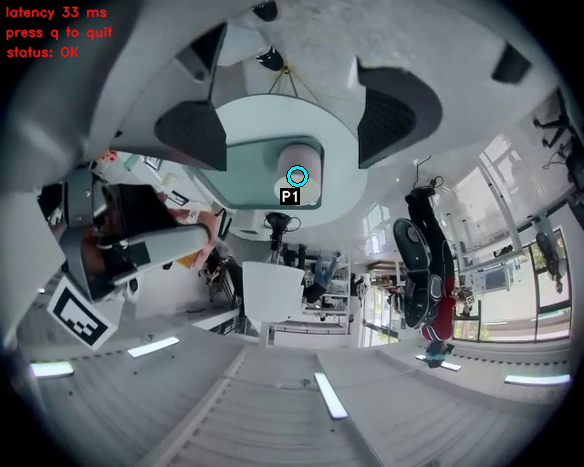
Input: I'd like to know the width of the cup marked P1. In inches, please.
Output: 2.9
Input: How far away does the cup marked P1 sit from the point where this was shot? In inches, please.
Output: 7.9
